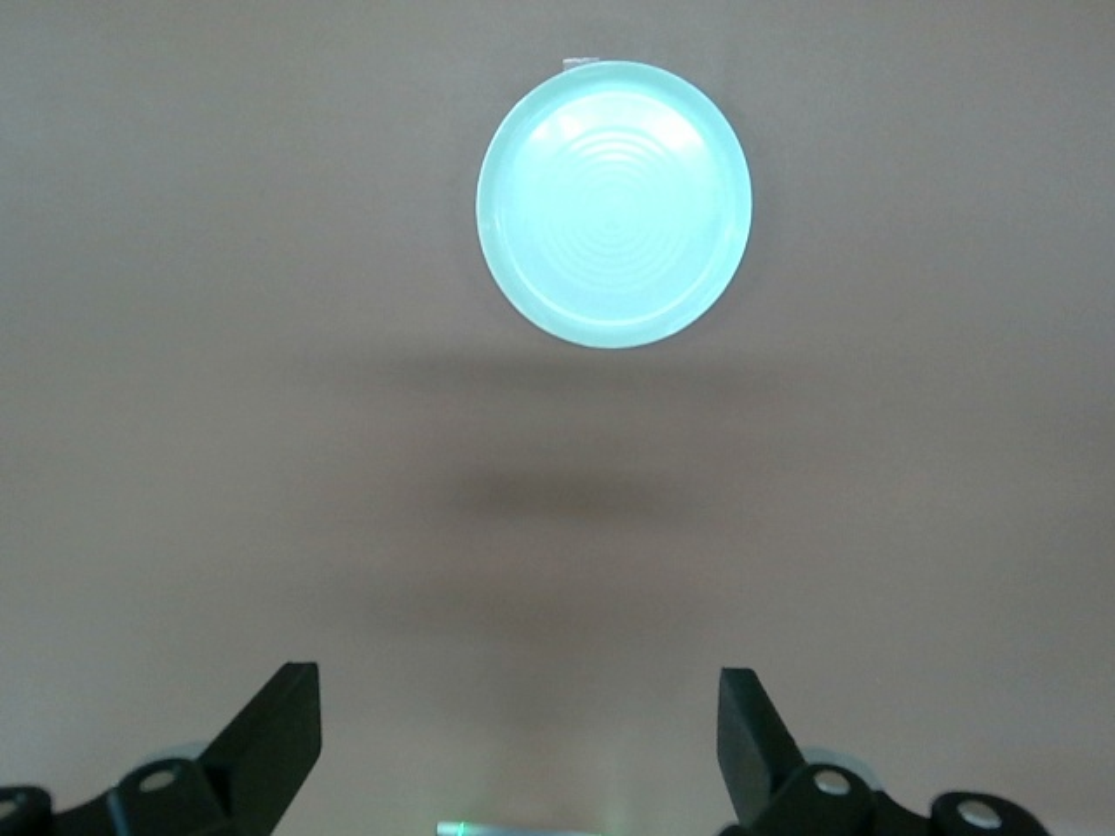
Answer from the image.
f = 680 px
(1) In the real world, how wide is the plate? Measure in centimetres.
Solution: 18.4
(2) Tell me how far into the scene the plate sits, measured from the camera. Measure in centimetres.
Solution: 45.9
